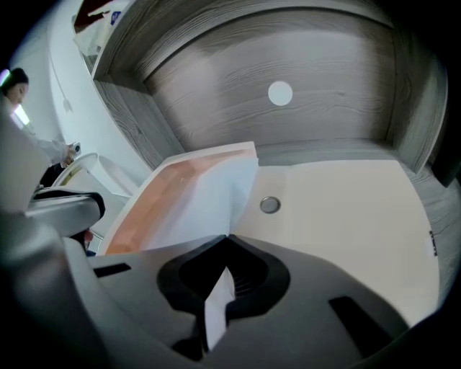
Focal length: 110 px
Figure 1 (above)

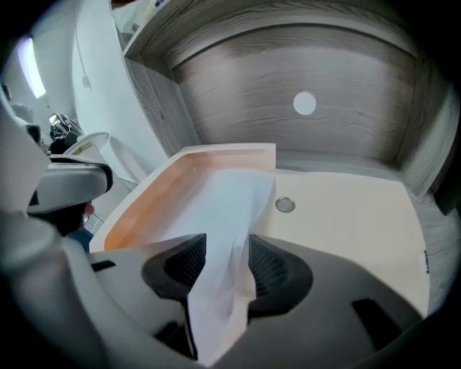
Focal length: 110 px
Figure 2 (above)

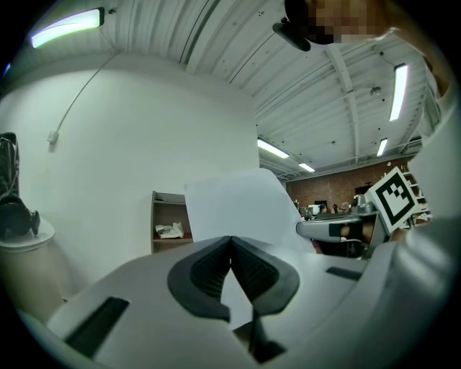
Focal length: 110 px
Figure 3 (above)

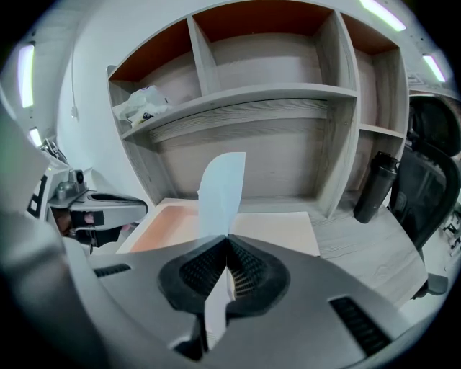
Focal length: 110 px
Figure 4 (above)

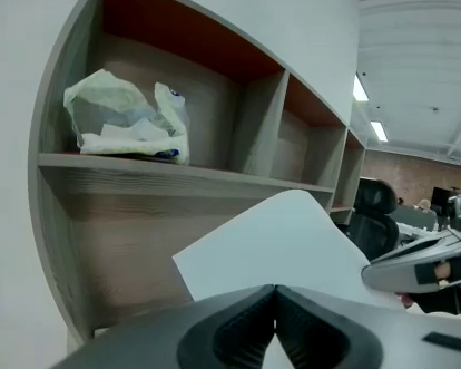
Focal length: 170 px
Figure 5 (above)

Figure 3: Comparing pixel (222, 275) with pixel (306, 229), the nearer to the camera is pixel (222, 275).
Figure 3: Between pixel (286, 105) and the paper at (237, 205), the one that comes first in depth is the paper at (237, 205).
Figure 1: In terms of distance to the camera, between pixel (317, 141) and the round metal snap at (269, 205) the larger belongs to pixel (317, 141).
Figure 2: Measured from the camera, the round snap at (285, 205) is 5.9 inches away.
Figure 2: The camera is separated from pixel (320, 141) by 8.1 inches.
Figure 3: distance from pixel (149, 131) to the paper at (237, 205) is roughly 34.6 inches
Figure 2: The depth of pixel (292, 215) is 5.4 inches.
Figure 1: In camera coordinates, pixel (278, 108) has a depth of 7.5 inches.
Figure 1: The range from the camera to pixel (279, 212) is 5.3 inches.
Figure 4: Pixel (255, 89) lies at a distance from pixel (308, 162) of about 11.3 inches.
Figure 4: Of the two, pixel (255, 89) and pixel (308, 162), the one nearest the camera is pixel (255, 89).
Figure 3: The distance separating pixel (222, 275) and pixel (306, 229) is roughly 5.7 inches.
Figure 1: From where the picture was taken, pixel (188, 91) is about 8.0 inches away.
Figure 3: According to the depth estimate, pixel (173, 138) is 29.2 inches from the camera.
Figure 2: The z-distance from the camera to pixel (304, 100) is 6.6 inches.
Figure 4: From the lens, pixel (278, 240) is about 10.0 inches away.
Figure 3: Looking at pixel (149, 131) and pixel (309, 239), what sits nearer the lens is pixel (309, 239).
